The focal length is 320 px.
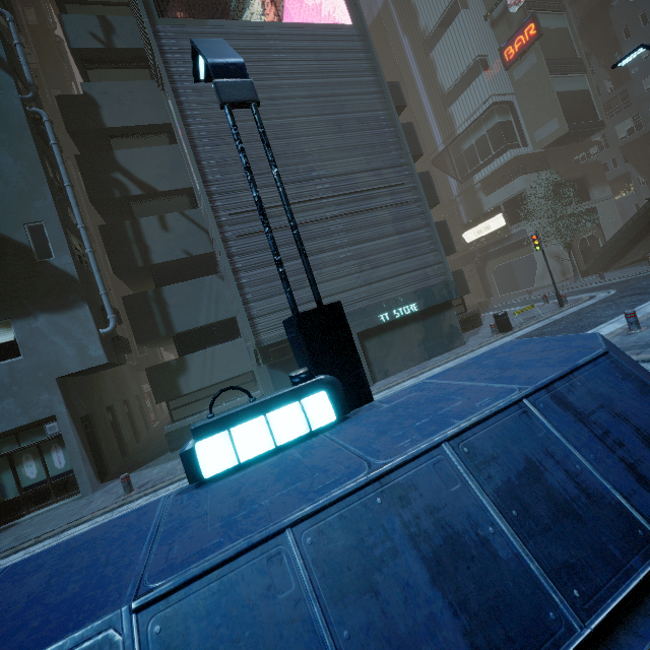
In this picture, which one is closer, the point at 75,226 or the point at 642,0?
the point at 75,226

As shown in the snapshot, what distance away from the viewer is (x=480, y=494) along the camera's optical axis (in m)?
1.67

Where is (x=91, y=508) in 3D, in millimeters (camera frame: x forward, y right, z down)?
(9211, -6606, 5196)

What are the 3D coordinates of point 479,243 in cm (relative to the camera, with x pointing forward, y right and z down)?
(3512, 1674, -884)

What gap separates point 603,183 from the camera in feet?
109

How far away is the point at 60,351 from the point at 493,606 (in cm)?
1342

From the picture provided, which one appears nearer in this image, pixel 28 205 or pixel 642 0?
pixel 28 205

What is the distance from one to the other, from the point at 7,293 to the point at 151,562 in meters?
13.3

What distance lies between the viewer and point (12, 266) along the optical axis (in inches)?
420

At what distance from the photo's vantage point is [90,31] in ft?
45.0

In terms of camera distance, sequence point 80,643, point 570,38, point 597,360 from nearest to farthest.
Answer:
point 80,643 → point 597,360 → point 570,38

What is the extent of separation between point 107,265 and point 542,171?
38695 mm

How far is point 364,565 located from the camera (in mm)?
1435

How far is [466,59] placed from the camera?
30.4 m

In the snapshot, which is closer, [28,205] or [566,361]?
[566,361]

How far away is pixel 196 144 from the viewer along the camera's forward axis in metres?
11.6

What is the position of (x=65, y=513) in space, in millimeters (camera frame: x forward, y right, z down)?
(9562, -7635, 5543)

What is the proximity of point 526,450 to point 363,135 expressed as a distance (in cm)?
1509

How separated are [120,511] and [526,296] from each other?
95.9 ft

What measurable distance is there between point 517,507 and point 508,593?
380 mm

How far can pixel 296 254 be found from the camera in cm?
1238

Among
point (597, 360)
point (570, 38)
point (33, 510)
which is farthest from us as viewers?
point (570, 38)

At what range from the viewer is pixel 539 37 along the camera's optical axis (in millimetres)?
27203
